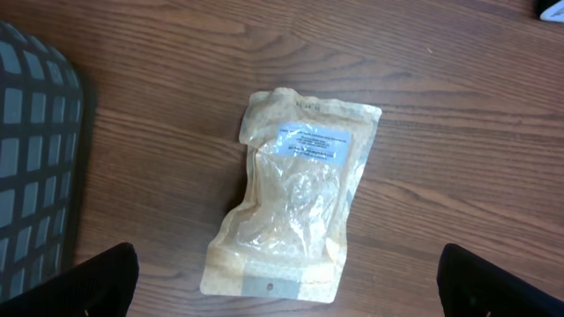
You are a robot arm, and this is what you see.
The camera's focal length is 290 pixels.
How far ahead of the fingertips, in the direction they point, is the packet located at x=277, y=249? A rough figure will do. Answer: 6 inches.
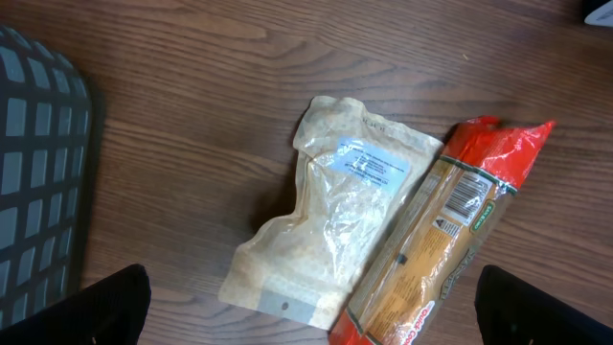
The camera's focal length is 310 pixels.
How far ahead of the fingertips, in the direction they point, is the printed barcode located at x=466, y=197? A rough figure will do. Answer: 6 inches.
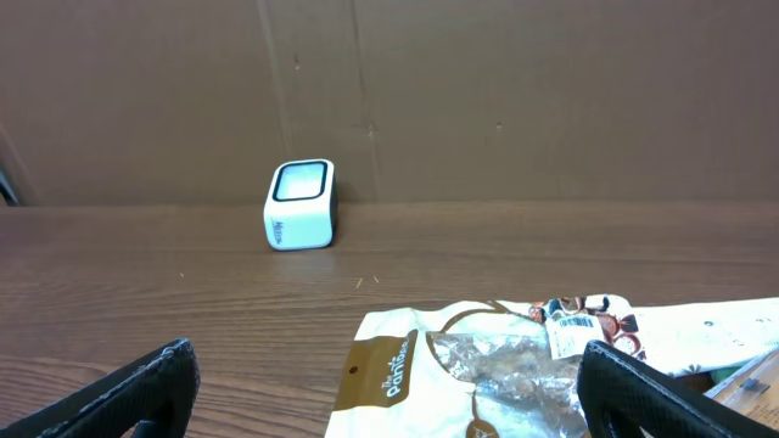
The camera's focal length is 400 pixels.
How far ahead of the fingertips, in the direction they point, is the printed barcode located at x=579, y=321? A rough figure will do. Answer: 7 inches.
